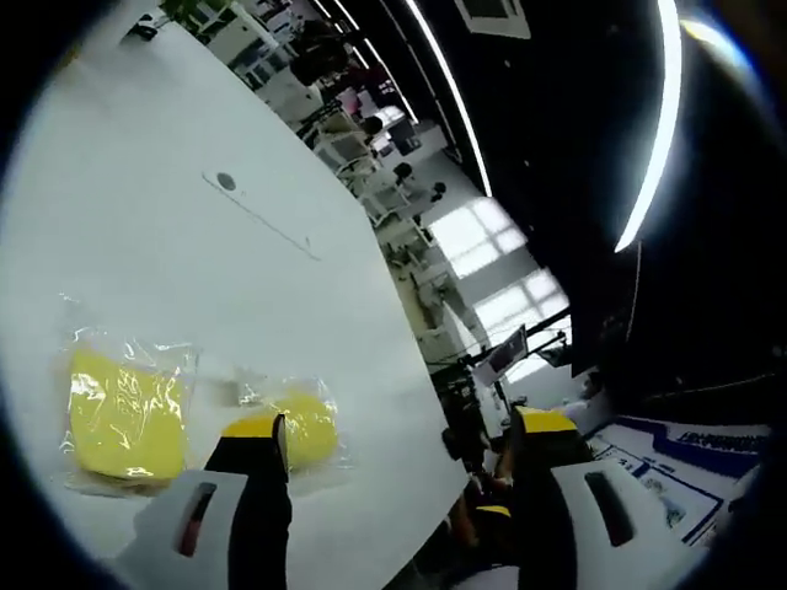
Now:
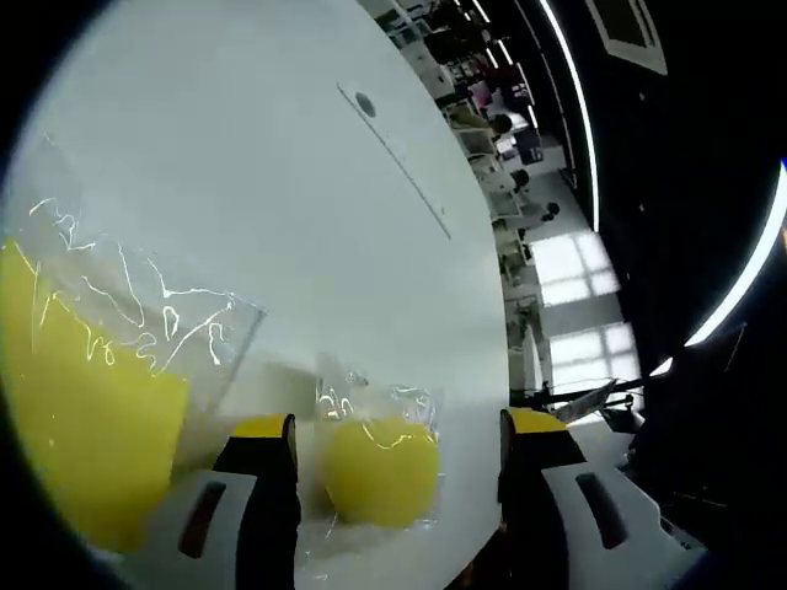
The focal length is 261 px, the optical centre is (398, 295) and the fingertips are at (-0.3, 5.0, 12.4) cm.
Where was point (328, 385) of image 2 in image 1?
[246, 386]
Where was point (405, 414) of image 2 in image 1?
[300, 393]
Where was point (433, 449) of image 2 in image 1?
[332, 413]
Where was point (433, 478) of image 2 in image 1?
[338, 432]
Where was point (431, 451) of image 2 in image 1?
[330, 415]
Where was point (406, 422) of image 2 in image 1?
[303, 398]
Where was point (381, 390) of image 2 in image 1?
[277, 380]
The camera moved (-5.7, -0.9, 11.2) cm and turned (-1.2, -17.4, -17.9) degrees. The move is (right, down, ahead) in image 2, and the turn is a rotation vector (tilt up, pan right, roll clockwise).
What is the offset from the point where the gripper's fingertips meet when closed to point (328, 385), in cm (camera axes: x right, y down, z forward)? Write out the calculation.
In image 1: (246, 386)
Lens distortion: noticeable, but triangulation still works here
Without the rotation = (246, 386) rotated by (1.2, 17.4, 17.9) degrees = (322, 336)
Disparity in y = 336 - 385 = -49 px
Pixels from centre = 336 - 295 = 41 px
Depth = (focal length * move down - pixels from centre * move ahead) / disparity = (261 * (-0.9) - 41 * 11.2) / (-49) = (-234.9 - 459.2) / (-49) = -694.1 / (-49) = 14.2 cm
Right of the camera ~ -4.0 cm
Down from the camera ~ 5.2 cm
From the fingertips = (right, down, depth) - fingertips = (-4.0, 5.2, 14.2) - (-0.3, 5.0, 12.4) = (-3.7, 0.2, 1.8) cm
Between the fingers? no
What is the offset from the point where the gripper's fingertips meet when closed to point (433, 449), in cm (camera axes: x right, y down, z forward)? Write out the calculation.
In image 1: (332, 413)
Lens distortion: too large to triangulate
Depth ~ 16.4 cm
Right of the camera ~ 2.6 cm
Down from the camera ~ 11.1 cm
From the fingertips = (right, down, depth) - fingertips = (2.6, 11.1, 16.4) - (-0.3, 5.0, 12.4) = (2.9, 6.1, 4.0) cm
Between the fingers? no
